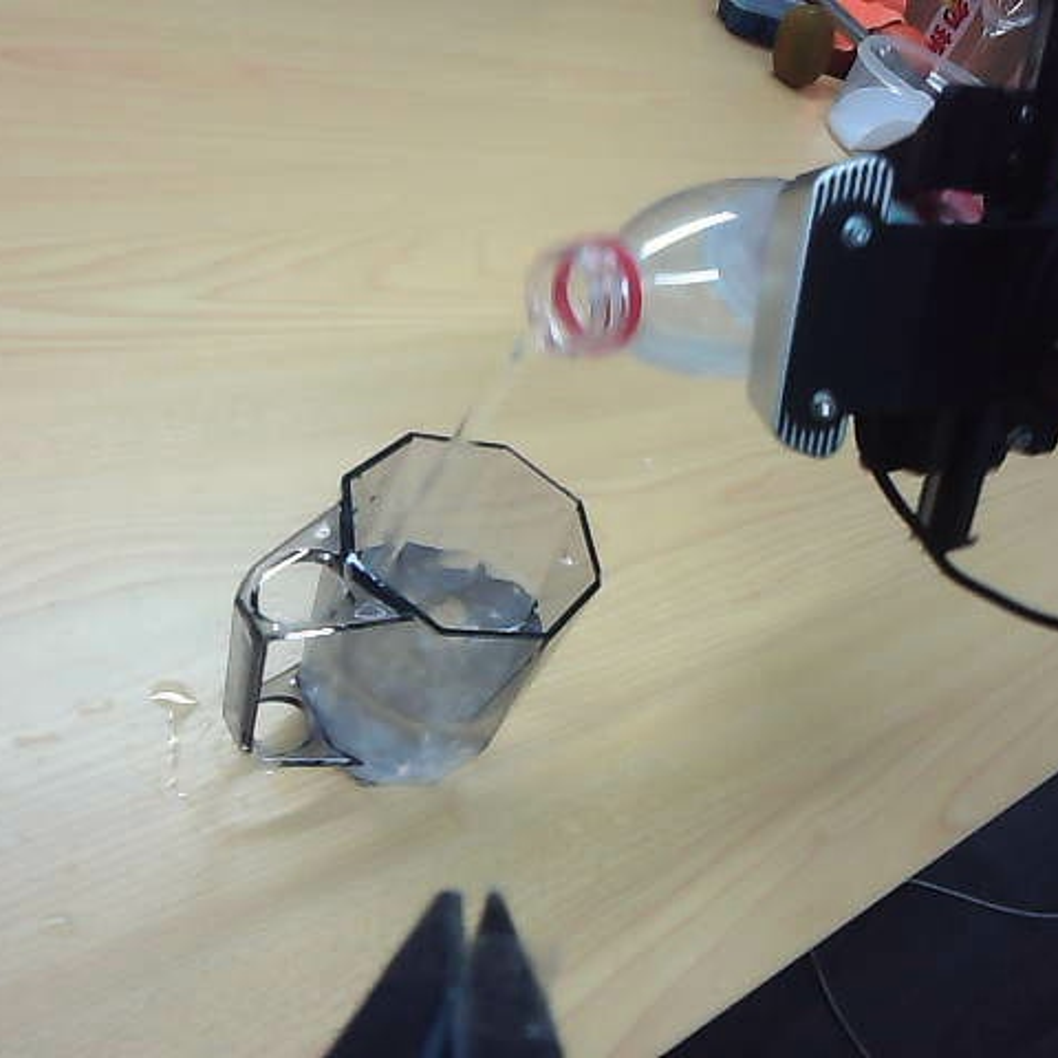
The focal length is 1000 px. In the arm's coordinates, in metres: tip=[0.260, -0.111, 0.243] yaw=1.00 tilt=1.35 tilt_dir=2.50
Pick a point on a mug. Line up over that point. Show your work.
Mug: at (437, 640)
Going straight down, the gripper lands: below the image
Offset right in the image ≈ 0.008 m
Offset up in the image ≈ 0.134 m
Image right, in the arm's axes = (cos(yaw), sin(yaw)) = (cos(1.00), sin(1.00)) = (0.540, 0.841)
Image up, in the arm's axes = (-sin(yaw), cos(yaw)) = (-0.841, 0.540)
Move = offset right · image right + offset up · image up = 0.008 · (0.540, 0.841) + 0.134 · (-0.841, 0.540) = (-0.108, 0.079) m
Target = tip + move = (0.260, -0.111) + (-0.108, 0.079) = (0.152, -0.032) m
Length of the move = √((-0.108)² + 0.079²) = 0.134 m
Lined up to begin with (within 0.02 m)? 0.134 ≥ 0.02, so no
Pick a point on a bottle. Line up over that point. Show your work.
Bottle: at (691, 265)
Going straight down, the gripper lands: below the image
Offset right in the image ≈ 0.054 m
Offset up in the image ≈ 0.221 m
Image right, in the arm's axes = (cos(yaw), sin(yaw)) = (cos(1.00), sin(1.00)) = (0.540, 0.841)
Image up, in the arm's axes = (-sin(yaw), cos(yaw)) = (-0.841, 0.540)
Move = offset right · image right + offset up · image up = 0.054 · (0.540, 0.841) + 0.221 · (-0.841, 0.540) = (-0.157, 0.165) m
Target = tip + move = (0.260, -0.111) + (-0.157, 0.165) = (0.103, 0.054) m
Length of the move = √((-0.157)² + 0.165²) = 0.228 m
Lined up to begin with (within 0.02 m)? 0.228 ≥ 0.02, so no
